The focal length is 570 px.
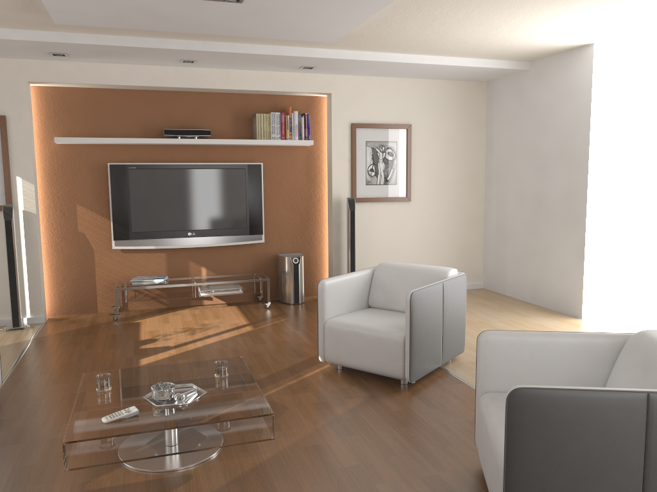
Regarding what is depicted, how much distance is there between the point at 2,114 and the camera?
17.4 feet

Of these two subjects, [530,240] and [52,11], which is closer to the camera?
[52,11]

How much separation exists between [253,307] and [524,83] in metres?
3.81

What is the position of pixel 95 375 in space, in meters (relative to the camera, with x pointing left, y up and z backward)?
(1.30, -0.72, -3.18)

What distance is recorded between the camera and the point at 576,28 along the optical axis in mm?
4693

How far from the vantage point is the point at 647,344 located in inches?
94.1

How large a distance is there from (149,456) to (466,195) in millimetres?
5284

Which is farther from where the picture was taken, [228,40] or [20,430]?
[228,40]

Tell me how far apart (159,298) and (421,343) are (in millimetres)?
3119

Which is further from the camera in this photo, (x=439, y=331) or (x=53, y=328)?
(x=53, y=328)

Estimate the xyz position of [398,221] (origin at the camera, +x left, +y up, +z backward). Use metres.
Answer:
(-0.81, 0.28, -6.66)

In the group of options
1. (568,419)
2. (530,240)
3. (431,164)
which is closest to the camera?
(568,419)

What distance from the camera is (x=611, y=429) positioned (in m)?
1.93

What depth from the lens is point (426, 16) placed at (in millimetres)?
4298

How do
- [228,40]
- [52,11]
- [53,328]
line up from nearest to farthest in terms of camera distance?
[52,11]
[228,40]
[53,328]

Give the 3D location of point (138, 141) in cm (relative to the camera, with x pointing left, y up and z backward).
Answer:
(192, 105, -573)

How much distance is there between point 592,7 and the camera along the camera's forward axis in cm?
411

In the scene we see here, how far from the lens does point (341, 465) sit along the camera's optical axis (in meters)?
2.75

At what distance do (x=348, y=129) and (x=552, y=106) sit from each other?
2.13 metres

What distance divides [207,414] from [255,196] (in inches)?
152

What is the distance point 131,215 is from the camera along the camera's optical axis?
19.3 ft

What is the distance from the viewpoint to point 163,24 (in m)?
4.14

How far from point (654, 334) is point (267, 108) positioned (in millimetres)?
4769
